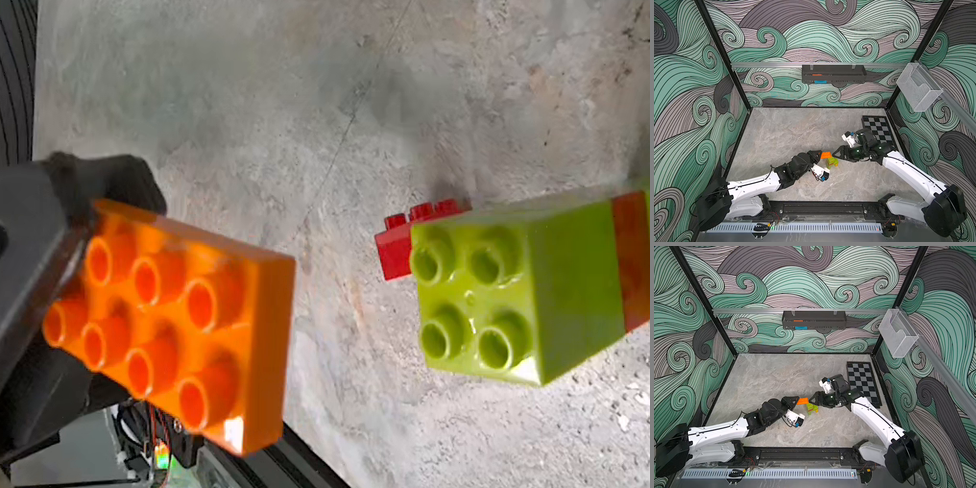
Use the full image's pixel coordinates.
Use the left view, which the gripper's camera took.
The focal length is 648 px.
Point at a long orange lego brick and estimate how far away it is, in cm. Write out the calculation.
Pixel: (177, 329)
Edge pixels: (153, 405), (209, 233)
Size in pixels = √((209 - 153)² + (405 - 233)²) = 181 px
True size ≈ 3.2 cm
Depth = focal length × true size / size in pixels = 648 × 3.2 / 181 = 11.5 cm
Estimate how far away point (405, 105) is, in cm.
29.4
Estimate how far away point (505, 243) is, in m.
0.129
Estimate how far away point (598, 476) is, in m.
0.246
